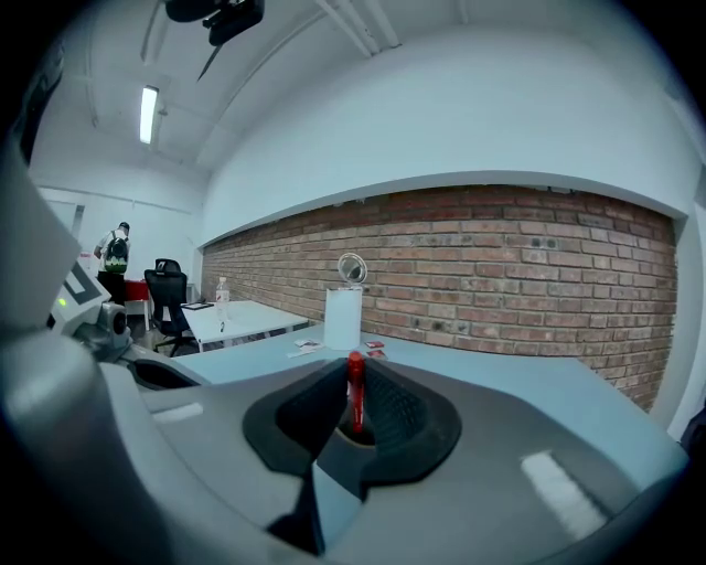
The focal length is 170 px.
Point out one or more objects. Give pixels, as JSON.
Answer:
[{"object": "pen", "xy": [355, 395]}]

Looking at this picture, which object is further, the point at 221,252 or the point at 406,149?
the point at 221,252

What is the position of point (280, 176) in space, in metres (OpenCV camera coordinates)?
(-0.505, -0.708, 0.972)

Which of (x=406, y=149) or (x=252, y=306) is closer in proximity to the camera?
(x=406, y=149)

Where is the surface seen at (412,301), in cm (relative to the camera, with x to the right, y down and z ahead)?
(23.5, 9.0, 66.5)

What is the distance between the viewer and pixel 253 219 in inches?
44.85

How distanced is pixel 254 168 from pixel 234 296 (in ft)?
4.297

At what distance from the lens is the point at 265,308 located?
3.678ft

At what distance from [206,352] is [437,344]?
817 mm

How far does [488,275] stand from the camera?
51.8 cm

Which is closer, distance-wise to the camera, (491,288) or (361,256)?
(491,288)

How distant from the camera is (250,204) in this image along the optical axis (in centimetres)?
117.9

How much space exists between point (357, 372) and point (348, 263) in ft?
1.879

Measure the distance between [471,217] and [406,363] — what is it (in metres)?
0.585

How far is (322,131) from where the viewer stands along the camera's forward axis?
2.604ft

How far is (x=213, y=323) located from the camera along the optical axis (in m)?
0.647

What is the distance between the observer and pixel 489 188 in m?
0.504

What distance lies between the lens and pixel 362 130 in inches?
25.94
